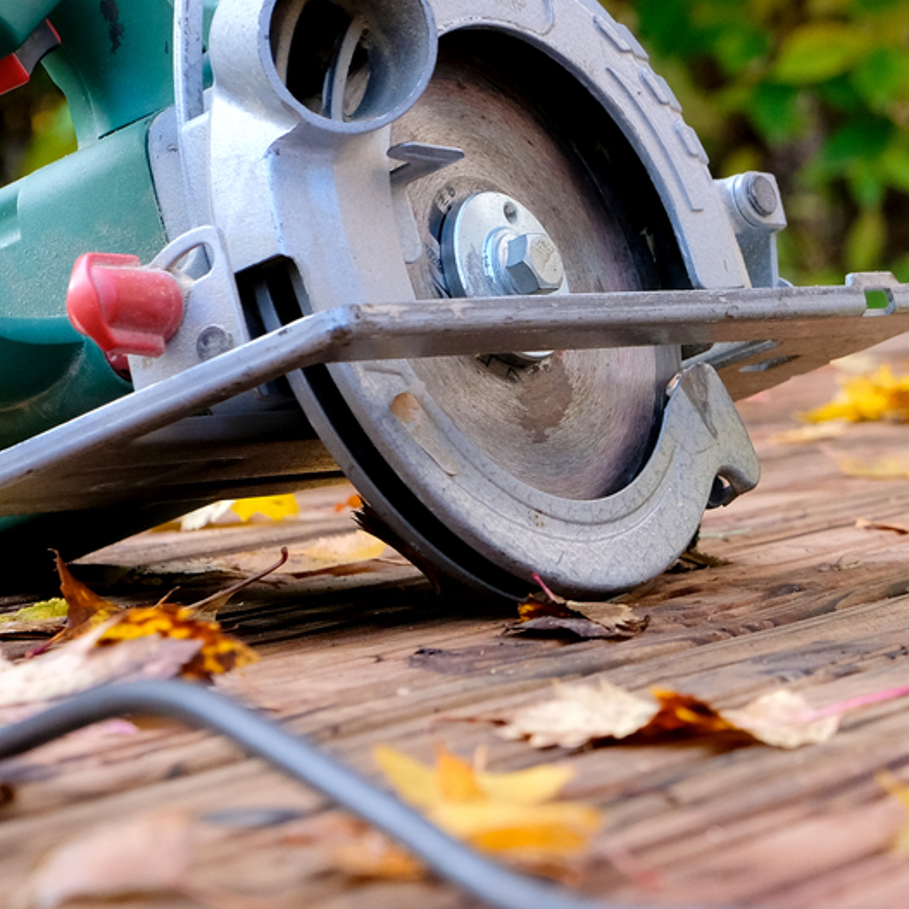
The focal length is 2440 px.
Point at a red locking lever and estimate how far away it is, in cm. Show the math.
Pixel: (125, 304)
Edges: (69, 275), (175, 333)
Apparent size = sqrt((175 - 69)^2 + (333 - 275)^2) = 121 px
Actual size: about 3.2 cm
Depth = focal length * actual size / apparent size = 2440 * 3.2 / 121 = 64.5 cm
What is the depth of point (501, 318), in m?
0.65
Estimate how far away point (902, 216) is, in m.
1.80
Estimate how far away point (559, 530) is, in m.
0.70
